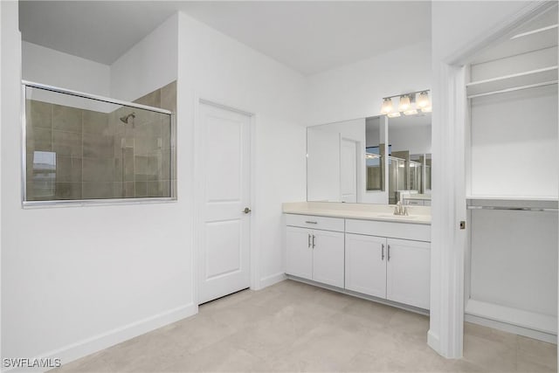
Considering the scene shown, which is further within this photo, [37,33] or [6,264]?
[37,33]

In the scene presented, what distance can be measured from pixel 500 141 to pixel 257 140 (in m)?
2.25

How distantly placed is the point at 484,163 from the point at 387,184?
3.18ft

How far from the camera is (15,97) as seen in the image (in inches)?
69.9

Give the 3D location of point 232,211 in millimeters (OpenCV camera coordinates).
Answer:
(-504, 273, 3195)

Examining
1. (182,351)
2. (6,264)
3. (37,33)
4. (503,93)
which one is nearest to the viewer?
(6,264)

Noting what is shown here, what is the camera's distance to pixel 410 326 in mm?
2438

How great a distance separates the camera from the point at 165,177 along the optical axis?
2.58 meters

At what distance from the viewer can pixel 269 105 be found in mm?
3502

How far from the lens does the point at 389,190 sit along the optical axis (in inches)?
130

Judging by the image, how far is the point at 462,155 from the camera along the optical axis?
77.9 inches

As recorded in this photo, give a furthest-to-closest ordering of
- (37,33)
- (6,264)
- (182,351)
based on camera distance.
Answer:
(37,33) > (182,351) > (6,264)

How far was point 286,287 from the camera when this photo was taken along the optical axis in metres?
3.37

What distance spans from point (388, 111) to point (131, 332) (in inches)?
125

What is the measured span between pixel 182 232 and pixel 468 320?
255 centimetres

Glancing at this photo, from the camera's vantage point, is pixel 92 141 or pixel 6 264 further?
pixel 92 141

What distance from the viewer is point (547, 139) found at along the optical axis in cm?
227

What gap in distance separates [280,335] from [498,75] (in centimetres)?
271

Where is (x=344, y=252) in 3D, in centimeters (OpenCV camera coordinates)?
(67, 69, 307)

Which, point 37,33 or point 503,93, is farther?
point 37,33

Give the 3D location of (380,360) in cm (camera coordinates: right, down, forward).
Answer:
(66, 114, 195)

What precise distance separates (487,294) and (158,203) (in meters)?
2.91

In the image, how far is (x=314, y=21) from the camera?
2.73 metres
